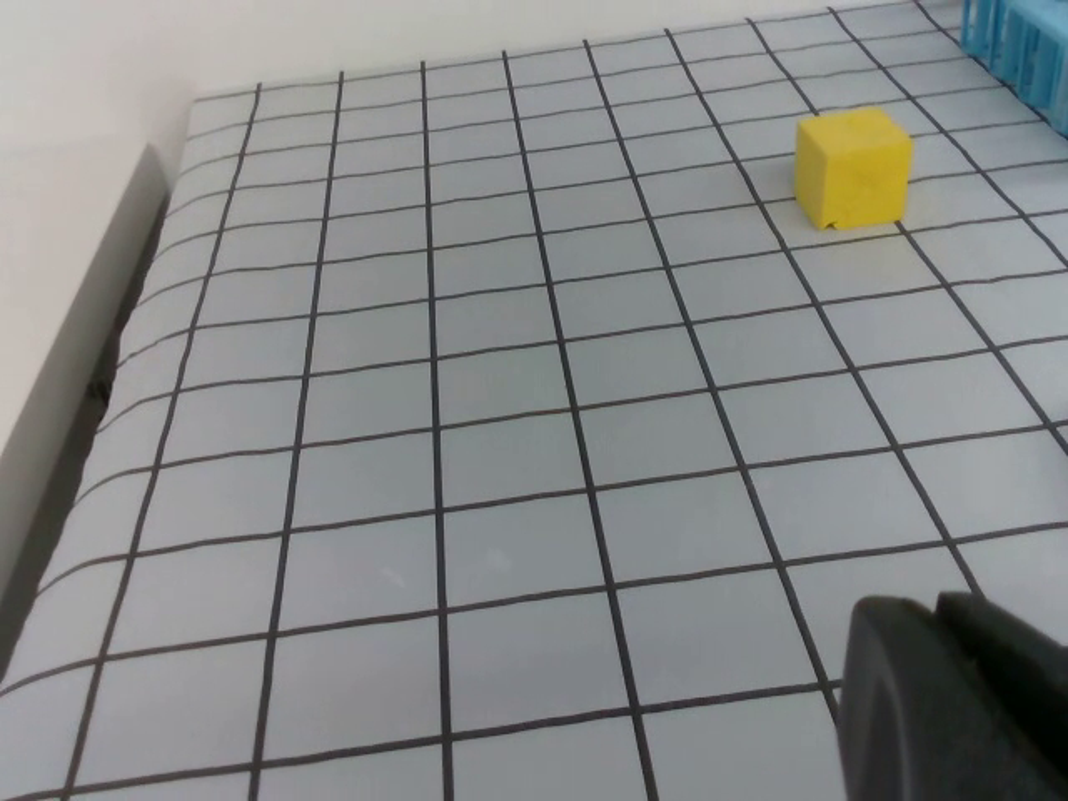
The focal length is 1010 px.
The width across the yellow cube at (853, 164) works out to 4.9 centimeters.
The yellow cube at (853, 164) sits 42.4 centimeters from the camera.
